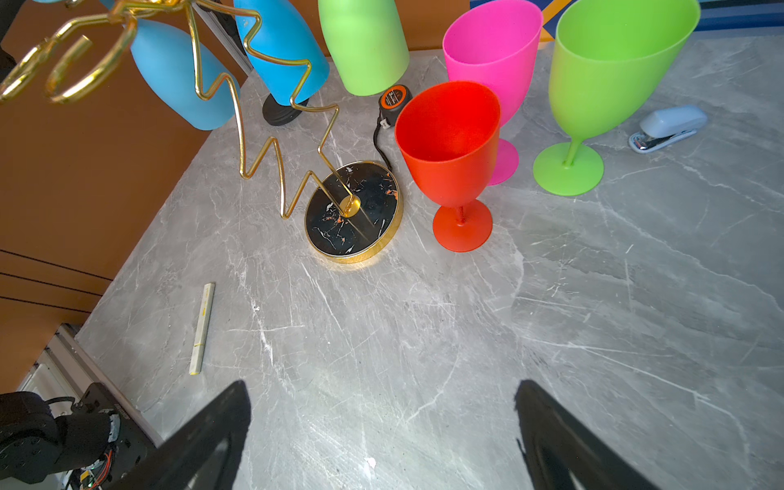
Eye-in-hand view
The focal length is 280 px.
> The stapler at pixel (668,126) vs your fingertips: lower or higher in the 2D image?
higher
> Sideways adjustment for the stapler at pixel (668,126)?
right 29.8 centimetres
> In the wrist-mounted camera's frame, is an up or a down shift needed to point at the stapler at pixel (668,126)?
up
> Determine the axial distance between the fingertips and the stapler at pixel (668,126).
24.8 centimetres
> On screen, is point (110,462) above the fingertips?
no
